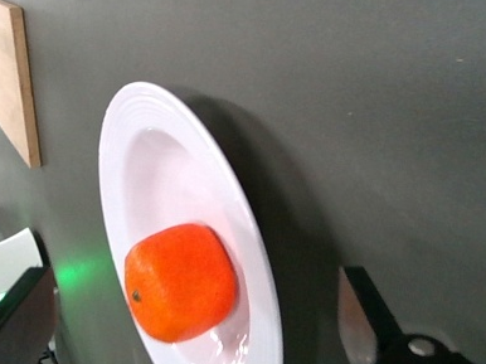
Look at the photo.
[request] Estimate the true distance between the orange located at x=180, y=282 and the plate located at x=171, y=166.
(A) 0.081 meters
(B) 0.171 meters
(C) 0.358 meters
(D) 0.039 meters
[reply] (A) 0.081 meters
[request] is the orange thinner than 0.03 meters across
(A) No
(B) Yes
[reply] (A) No
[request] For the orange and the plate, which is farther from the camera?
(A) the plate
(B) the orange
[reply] (A) the plate
